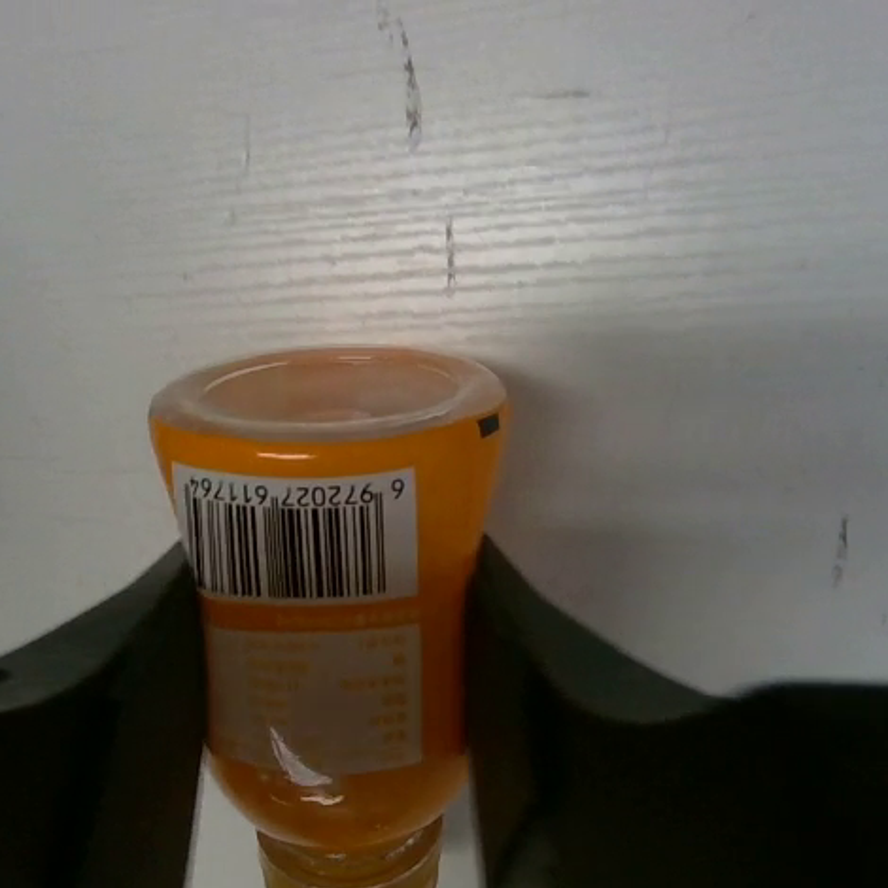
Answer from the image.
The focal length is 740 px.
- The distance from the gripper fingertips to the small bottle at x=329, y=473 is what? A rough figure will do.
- Roughly 5 cm.
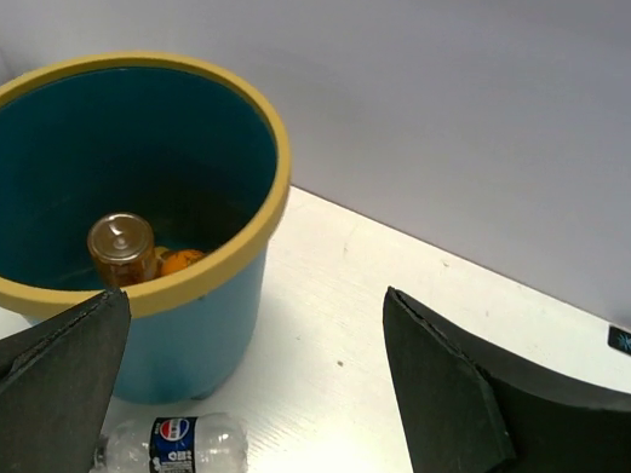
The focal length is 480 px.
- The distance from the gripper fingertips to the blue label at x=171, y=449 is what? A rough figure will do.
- Roughly 33 cm.
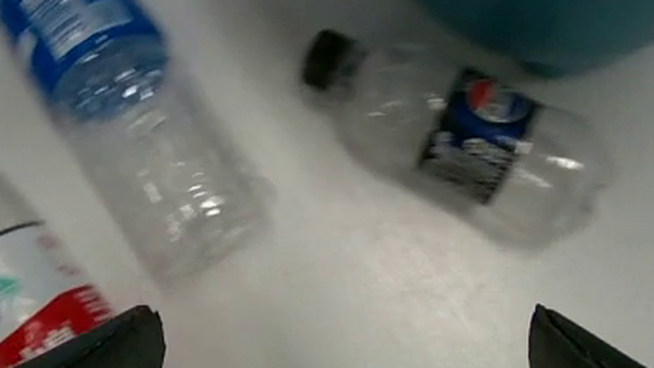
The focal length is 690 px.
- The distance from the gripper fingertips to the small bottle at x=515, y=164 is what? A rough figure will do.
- Roughly 18 cm.
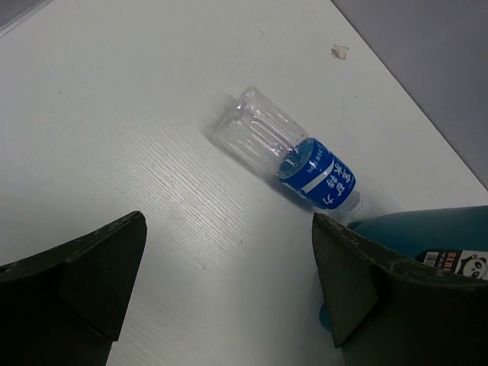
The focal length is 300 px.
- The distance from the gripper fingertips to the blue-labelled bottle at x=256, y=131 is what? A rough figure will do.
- Roughly 24 cm.
